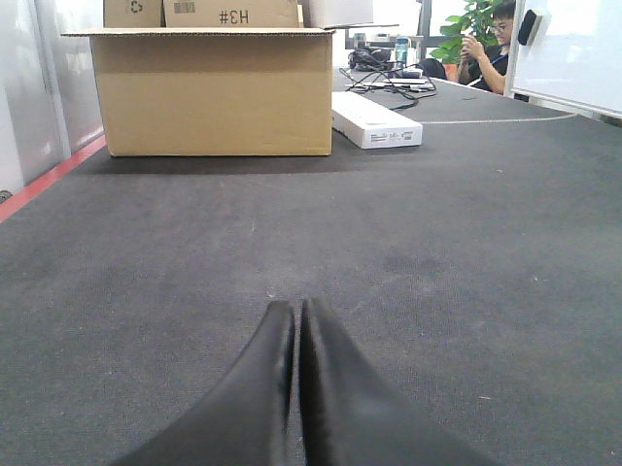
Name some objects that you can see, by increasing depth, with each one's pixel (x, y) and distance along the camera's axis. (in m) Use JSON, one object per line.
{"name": "brown cardboard box", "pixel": [172, 91], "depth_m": 0.917}
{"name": "white flat box", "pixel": [368, 124], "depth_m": 1.058}
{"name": "whiteboard", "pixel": [573, 58], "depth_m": 1.428}
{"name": "black whiteboard eraser", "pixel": [525, 33], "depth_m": 1.640}

